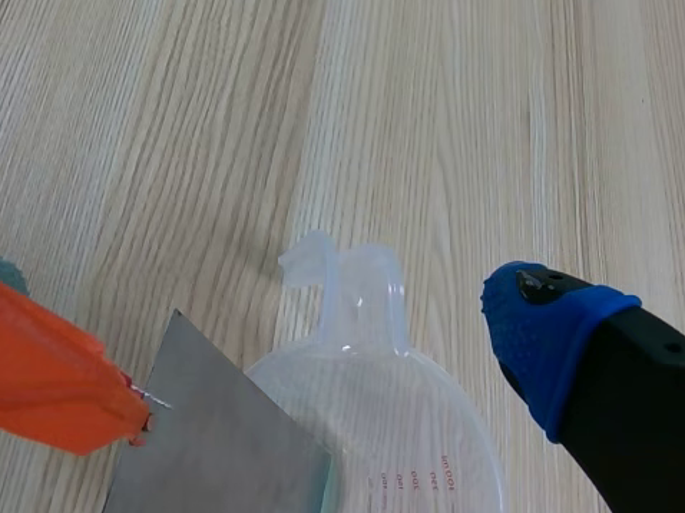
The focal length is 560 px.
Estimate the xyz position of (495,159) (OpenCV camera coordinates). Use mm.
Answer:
(88, -56, 331)

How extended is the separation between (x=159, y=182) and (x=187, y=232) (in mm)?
27

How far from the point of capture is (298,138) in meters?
0.285

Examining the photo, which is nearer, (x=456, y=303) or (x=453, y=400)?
(x=453, y=400)

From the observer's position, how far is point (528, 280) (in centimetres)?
9.4

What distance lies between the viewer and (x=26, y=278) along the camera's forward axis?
0.704ft

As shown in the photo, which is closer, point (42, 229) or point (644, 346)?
point (644, 346)

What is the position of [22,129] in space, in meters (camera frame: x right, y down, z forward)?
(-0.138, -0.055, 0.233)

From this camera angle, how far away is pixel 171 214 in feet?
0.809

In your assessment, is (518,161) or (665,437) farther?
(518,161)

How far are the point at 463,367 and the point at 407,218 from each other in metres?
0.080

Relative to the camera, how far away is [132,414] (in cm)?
9.4

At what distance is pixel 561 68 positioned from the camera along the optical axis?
0.382 m

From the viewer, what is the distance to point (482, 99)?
34.4 cm

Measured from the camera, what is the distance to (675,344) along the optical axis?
7.4 centimetres

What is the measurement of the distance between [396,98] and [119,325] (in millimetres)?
194

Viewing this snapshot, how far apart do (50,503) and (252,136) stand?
180 mm
